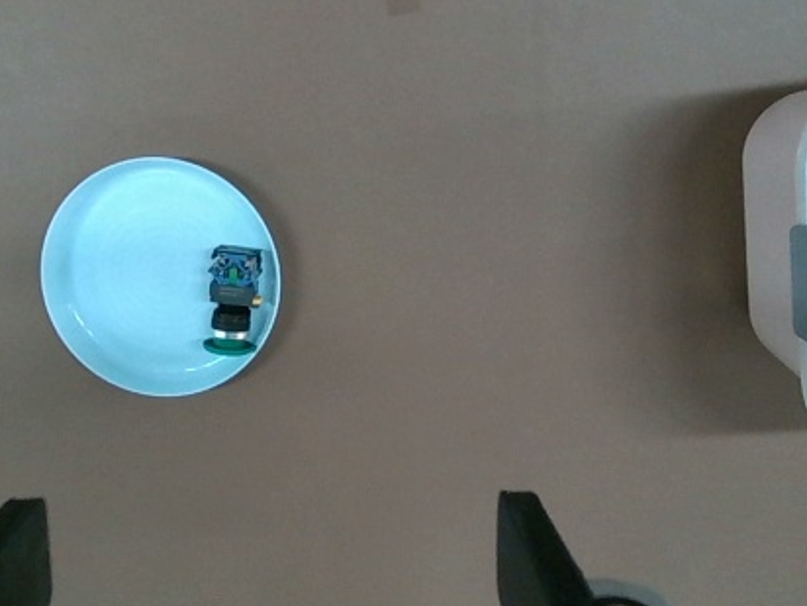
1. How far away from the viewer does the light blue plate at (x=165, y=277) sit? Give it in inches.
23.2 inches
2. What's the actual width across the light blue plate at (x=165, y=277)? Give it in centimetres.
18.5 centimetres
